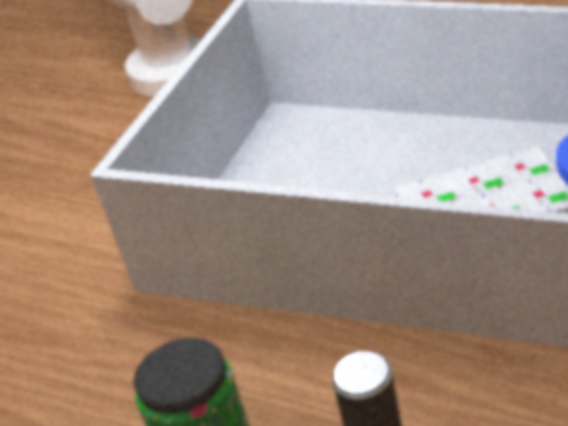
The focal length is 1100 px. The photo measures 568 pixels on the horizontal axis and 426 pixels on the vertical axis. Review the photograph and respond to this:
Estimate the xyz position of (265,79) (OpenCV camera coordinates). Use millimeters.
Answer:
(-26, -187, 1549)

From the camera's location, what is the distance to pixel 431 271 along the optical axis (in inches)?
43.84

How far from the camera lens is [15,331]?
4.273 ft

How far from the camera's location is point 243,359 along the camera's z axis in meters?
1.193

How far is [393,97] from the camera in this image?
1.484 meters

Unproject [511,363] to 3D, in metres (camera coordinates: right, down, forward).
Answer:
(0.231, 0.154, 1.110)

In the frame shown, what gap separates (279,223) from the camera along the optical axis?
1151 millimetres

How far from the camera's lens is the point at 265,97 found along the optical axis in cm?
155.5

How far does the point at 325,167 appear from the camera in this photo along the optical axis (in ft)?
4.692

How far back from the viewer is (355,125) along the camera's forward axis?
4.896 feet

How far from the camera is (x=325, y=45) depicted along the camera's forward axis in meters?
1.471

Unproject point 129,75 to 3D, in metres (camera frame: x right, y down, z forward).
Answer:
(-0.224, -0.202, 1.654)
